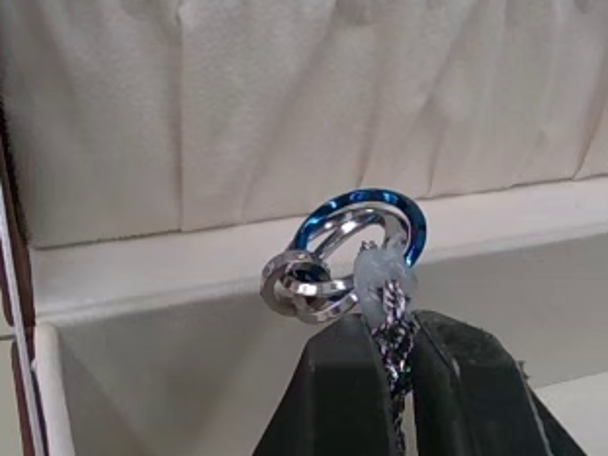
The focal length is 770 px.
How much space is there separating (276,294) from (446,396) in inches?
1.72

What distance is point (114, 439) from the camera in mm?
158

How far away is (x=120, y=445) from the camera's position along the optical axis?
15.9cm

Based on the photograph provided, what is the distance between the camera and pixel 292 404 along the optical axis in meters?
0.08

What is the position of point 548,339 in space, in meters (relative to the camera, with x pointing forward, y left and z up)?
(0.190, -0.061, -0.028)

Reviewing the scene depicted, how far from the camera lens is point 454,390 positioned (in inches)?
2.98

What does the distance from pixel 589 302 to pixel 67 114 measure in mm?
129

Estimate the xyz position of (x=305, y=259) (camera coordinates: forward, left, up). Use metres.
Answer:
(0.113, 0.000, -0.005)

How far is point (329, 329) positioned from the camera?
91 millimetres

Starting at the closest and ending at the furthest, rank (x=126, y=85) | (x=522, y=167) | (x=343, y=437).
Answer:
(x=343, y=437)
(x=126, y=85)
(x=522, y=167)

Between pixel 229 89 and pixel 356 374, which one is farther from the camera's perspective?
pixel 229 89

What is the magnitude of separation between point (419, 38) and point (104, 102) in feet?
0.19

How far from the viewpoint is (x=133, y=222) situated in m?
0.15

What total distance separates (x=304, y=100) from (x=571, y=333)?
9.7 cm

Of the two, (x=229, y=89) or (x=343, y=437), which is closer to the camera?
(x=343, y=437)

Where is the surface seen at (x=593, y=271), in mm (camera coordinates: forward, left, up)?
(180, -68, -10)

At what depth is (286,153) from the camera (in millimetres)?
149

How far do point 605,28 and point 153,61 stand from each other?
94 millimetres

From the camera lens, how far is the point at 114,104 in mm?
133

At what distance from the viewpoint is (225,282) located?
0.15 metres

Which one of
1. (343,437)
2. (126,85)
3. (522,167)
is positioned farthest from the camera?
(522,167)
